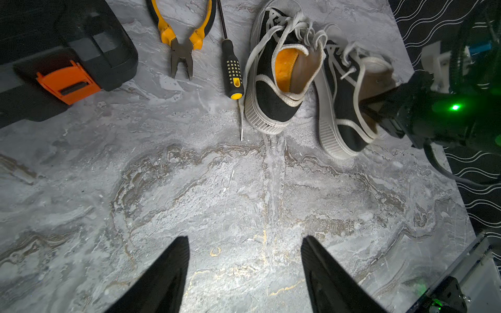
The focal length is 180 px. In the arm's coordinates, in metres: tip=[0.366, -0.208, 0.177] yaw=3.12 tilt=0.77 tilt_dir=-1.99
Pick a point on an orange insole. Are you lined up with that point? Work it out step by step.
Orange insole: pixel (284, 68)
Spot straight below the gripper: (205, 213)
Gap right in the picture ≈ 0.114 m
Gap up in the picture ≈ 0.217 m
Picture right, in the arm's axes = (cos(yaw), sin(yaw)) = (cos(3.12), sin(3.12)) = (-1.000, 0.022)
Picture up, in the arm's axes = (-sin(yaw), cos(yaw)) = (-0.022, -1.000)
Move = gap right * picture right + gap up * picture up = 0.114 * (-1.000, 0.022) + 0.217 * (-0.022, -1.000) = (-0.119, -0.214) m
Target = tip + move = (0.366, -0.208) + (-0.119, -0.214) = (0.247, -0.422) m
Length of the move = sqrt((-0.119)^2 + (-0.214)^2) = 0.245 m
Lined up (within 0.02 m)? 0.245 >= 0.02, so no
